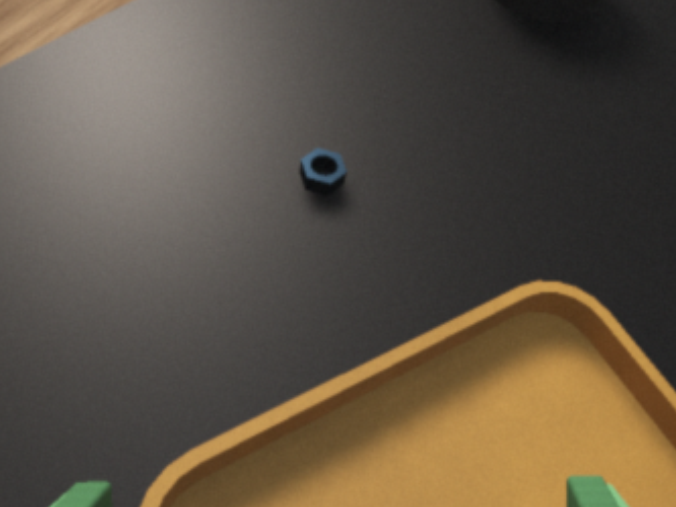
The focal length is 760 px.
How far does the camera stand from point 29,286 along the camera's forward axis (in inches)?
6.22

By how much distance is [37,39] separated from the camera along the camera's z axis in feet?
0.659

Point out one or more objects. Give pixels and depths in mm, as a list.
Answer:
- nut (325, 163): 183 mm

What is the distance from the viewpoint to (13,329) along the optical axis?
0.153 meters

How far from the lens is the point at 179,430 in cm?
14.5

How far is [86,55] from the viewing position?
196mm

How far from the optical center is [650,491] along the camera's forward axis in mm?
146

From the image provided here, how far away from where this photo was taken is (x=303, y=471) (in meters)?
0.141

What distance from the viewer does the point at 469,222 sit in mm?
182
